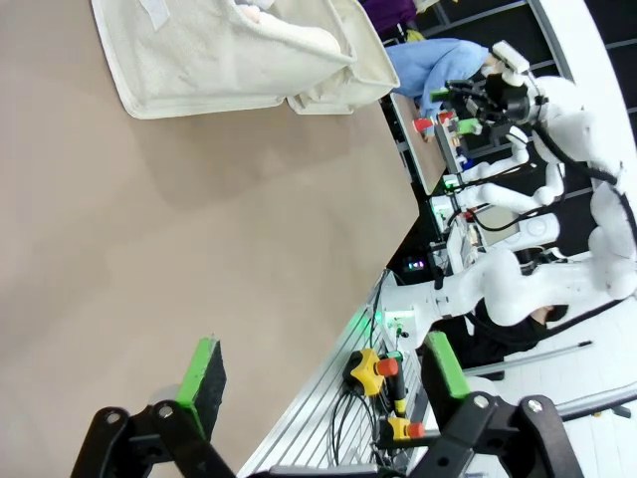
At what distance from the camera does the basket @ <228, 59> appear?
around 10.1 inches

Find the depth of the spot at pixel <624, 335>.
around 93.5 inches

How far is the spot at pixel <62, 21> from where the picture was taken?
around 8.4 inches

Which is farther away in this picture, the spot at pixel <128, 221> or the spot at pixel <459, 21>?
the spot at pixel <459, 21>

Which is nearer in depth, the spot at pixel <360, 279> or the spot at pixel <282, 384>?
the spot at pixel <282, 384>

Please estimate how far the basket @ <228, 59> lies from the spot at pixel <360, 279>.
around 16.2 inches

